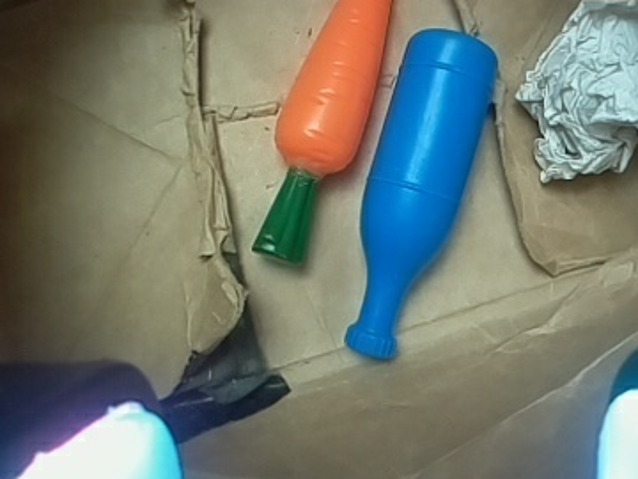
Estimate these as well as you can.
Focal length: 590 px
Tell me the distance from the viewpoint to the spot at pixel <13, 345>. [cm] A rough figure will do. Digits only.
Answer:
21
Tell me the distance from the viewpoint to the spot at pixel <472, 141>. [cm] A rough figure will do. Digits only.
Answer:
19
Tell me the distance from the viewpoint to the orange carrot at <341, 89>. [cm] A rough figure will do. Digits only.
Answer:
20
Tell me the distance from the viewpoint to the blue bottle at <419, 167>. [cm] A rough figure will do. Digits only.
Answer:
19
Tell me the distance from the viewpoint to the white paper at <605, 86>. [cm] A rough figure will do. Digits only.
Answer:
17
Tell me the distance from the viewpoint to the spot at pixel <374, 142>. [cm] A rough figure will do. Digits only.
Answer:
21
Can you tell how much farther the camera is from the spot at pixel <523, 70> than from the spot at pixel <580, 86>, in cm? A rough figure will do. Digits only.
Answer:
3
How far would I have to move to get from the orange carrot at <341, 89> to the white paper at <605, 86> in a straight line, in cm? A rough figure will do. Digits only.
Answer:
9
